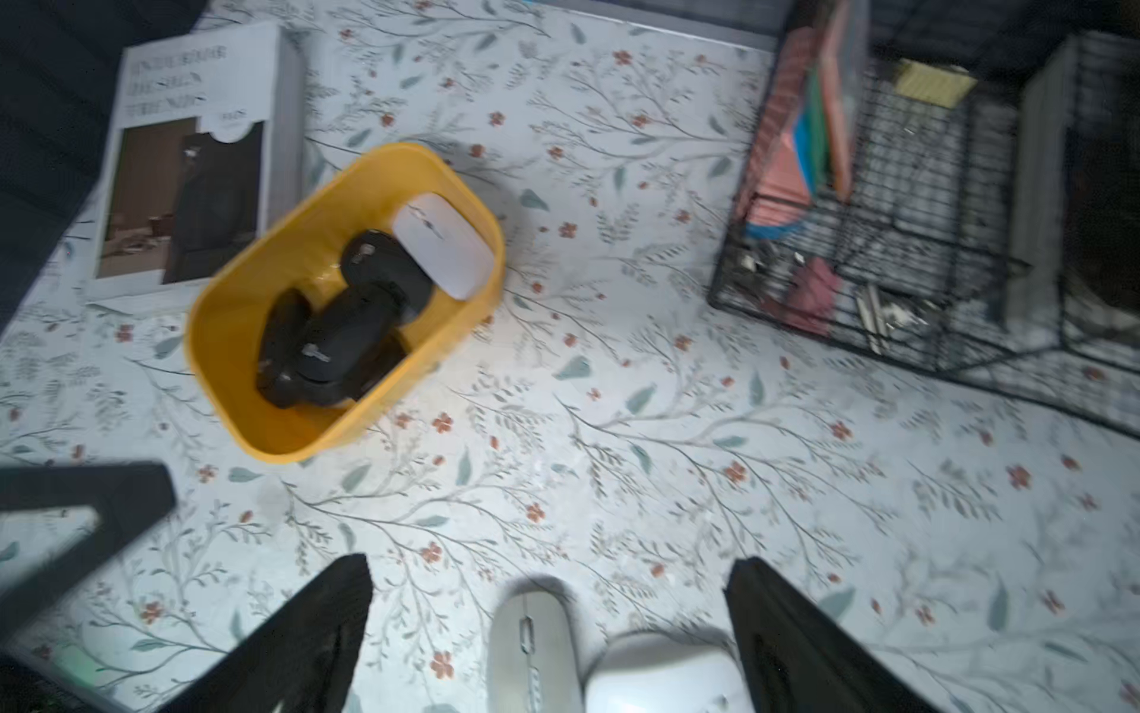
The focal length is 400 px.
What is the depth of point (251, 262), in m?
0.32
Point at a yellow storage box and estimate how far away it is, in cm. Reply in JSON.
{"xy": [216, 365], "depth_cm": 32.1}
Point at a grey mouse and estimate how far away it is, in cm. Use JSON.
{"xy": [529, 647], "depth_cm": 28.6}
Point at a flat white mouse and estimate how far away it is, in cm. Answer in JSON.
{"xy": [445, 244], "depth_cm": 36.2}
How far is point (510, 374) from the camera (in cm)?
35.5
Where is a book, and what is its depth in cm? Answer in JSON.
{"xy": [191, 160], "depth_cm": 38.1}
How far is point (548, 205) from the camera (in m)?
0.39
